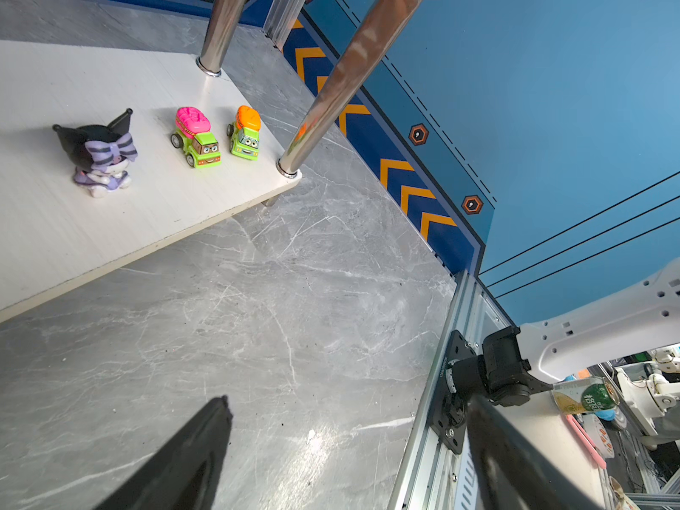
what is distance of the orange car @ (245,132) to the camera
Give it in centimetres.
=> 31.8 cm.
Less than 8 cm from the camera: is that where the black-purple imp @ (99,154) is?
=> No.
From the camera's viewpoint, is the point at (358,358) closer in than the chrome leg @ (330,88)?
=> No.
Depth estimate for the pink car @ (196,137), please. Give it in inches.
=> 10.9 in.
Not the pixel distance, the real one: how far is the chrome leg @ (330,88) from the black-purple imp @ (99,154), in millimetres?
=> 203 mm.
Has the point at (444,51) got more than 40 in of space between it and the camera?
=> No.
